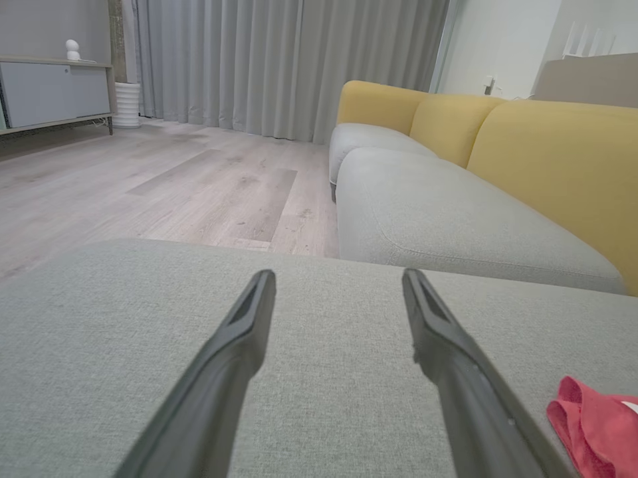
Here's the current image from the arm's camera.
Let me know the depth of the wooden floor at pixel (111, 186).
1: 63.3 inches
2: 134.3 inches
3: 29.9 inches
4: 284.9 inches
1: 63.3 inches
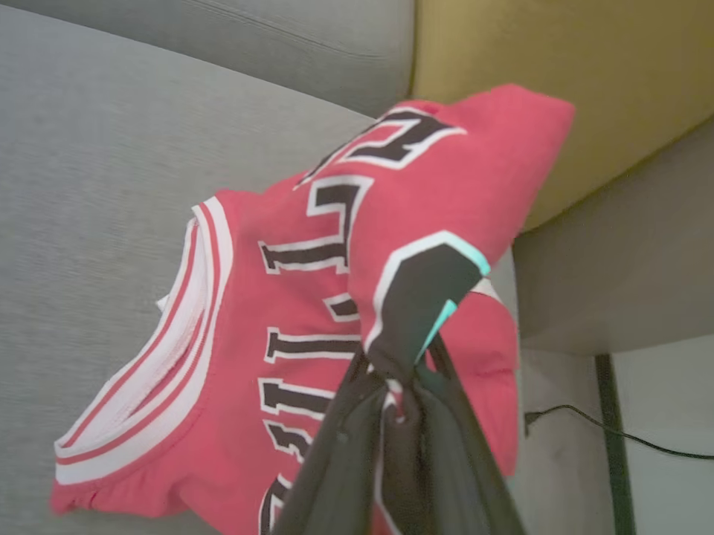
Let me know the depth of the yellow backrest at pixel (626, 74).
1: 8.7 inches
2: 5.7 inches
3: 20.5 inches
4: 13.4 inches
4: 13.4 inches
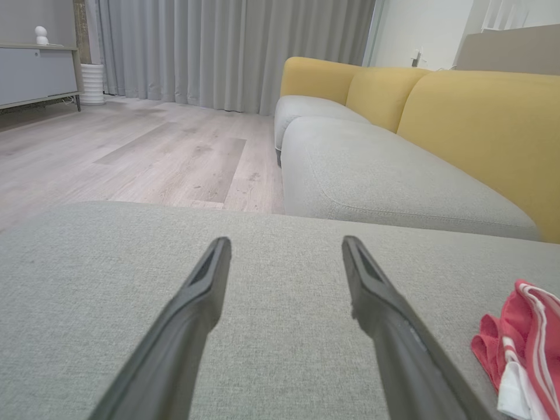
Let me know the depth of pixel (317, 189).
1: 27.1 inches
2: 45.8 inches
1: 27.1 inches
